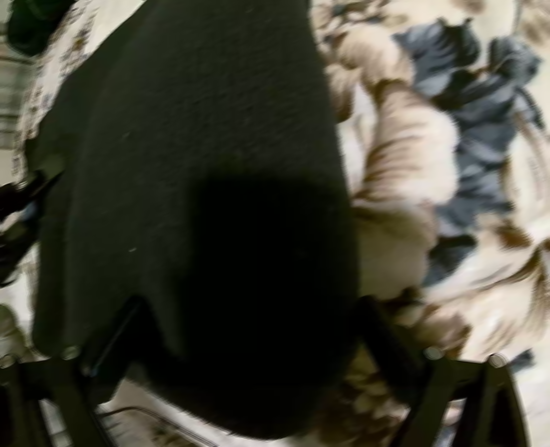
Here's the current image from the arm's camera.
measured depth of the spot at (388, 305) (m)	0.115
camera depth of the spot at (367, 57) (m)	0.108
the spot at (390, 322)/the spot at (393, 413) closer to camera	spot at (390, 322)
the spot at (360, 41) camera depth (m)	0.109
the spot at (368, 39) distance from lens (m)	0.106
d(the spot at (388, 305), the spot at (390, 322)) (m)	0.030
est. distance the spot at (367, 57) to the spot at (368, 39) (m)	0.012
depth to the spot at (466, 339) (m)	0.096
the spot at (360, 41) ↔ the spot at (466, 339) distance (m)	0.160
